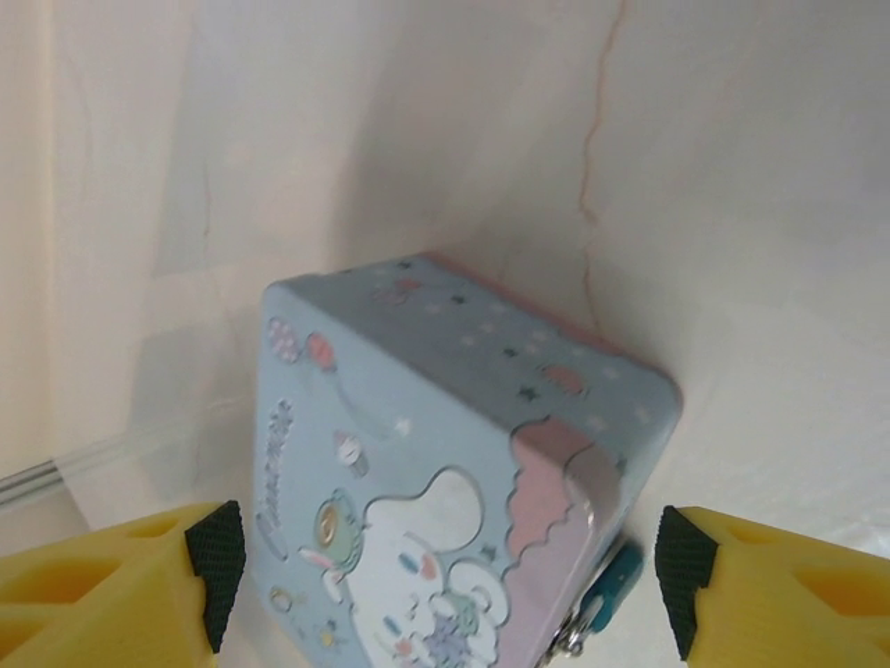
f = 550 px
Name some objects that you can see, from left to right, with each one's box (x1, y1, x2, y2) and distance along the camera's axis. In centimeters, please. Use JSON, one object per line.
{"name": "light blue tin box", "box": [253, 256, 680, 668], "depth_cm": 14.8}
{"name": "teal keychain", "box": [538, 541, 644, 667], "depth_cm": 18.9}

